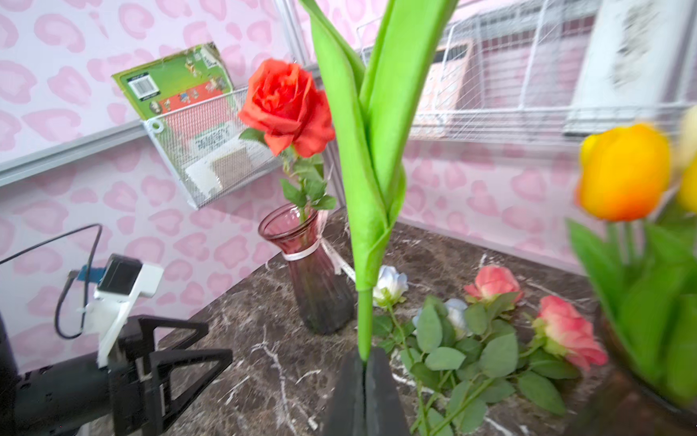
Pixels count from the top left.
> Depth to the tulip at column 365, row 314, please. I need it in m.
Its depth is about 0.081 m.
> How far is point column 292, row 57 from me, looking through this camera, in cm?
The camera is 72.8 cm from point column 292, row 57.
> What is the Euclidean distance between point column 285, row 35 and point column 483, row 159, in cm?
Estimated: 58.0 cm.
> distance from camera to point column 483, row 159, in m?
0.515 m or so.
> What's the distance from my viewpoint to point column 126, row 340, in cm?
It's 28.5 cm away.
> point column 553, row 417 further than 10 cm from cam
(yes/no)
Yes
